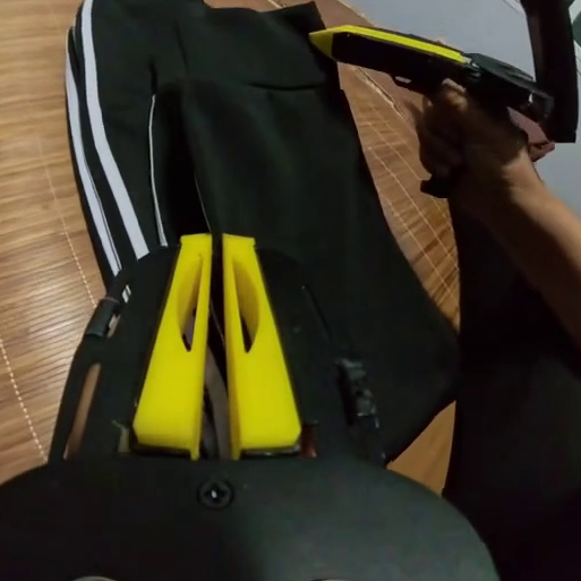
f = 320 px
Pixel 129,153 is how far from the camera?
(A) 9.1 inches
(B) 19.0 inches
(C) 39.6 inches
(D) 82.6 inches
(A) 9.1 inches

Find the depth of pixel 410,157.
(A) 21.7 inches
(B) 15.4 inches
(A) 21.7 inches

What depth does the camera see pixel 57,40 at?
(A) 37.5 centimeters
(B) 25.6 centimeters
(B) 25.6 centimeters

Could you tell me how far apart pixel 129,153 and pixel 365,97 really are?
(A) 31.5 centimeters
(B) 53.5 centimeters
(B) 53.5 centimeters

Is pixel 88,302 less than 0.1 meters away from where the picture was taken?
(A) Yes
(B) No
(B) No

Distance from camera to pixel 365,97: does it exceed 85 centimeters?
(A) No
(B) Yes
(A) No

